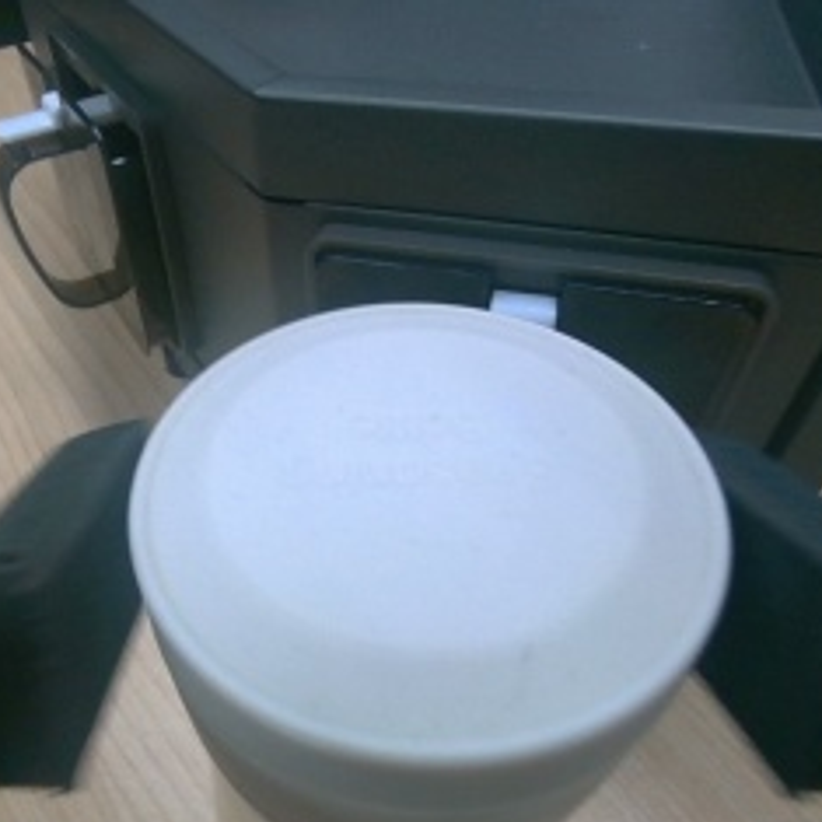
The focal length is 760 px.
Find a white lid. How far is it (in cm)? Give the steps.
Location: (435, 533)
Opposite edges: (131, 533), (725, 533)
Size in pixels = 725 − 131 = 594 px
Real size ≈ 6.0 cm
Distance = focal length × real size ÷ size in pixels = 760 × 6.0 ÷ 594 = 7.7 cm
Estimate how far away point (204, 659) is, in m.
0.068
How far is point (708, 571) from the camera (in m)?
0.073
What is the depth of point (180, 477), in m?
0.082
